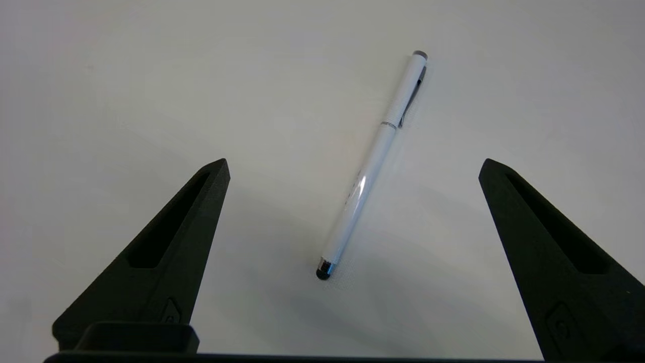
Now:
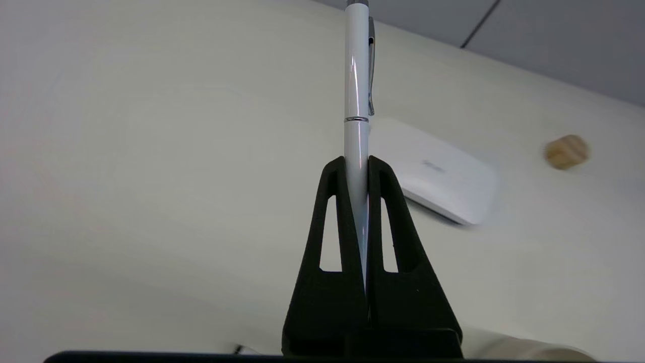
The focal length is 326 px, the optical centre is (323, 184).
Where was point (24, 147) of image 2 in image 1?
[194, 58]
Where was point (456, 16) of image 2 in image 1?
out of view
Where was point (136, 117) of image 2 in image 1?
[330, 21]
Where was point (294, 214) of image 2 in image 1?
[575, 190]
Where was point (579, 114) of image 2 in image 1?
out of view
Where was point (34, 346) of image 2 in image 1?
[205, 320]
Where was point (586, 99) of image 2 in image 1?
out of view
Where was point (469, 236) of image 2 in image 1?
out of view
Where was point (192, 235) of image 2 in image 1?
[410, 203]
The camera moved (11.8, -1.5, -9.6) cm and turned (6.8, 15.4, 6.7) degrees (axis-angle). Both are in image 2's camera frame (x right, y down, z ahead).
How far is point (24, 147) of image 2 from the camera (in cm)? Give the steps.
Match in image 1: (194, 58)
Lens distortion: small
Without the rotation = (194, 58) rotated by (-6.8, -15.4, -6.7) degrees = (71, 107)
Parallax in x = 71 - 24 = 47 px
Pixels from centre = 71 - 323 = -252 px
Depth = (focal length × move right - pixels from centre × move ahead) / parallax = (326 × 11.8 - (-252) × (-9.6)) / 47 = (3846.8 - 2419.2) / 47 = 1427.6 / 47 = 30.4 cm
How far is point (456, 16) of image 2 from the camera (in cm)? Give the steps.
Match in image 1: out of view, so can't triangulate
Estimated depth ≈ 35.8 cm
